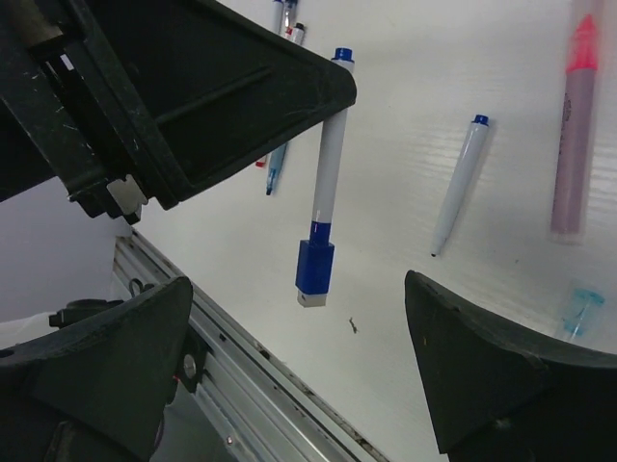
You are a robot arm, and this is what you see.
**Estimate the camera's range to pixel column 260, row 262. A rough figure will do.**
374 mm

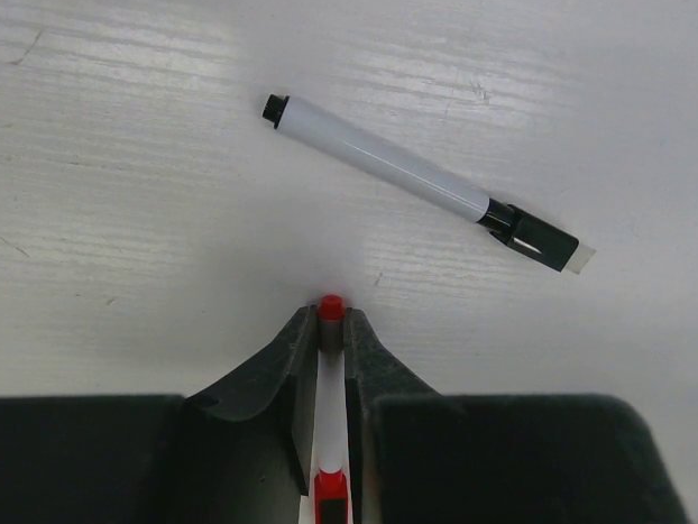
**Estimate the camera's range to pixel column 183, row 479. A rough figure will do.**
35 mm

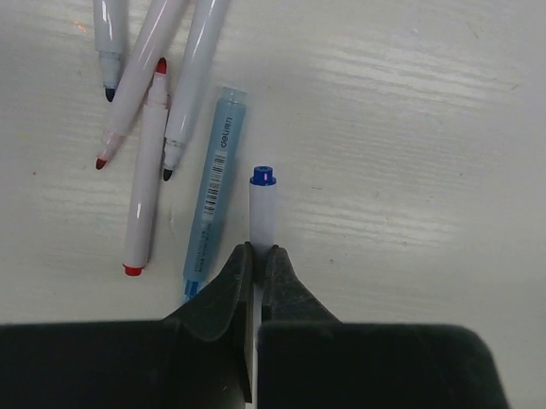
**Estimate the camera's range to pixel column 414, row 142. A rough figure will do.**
159 mm

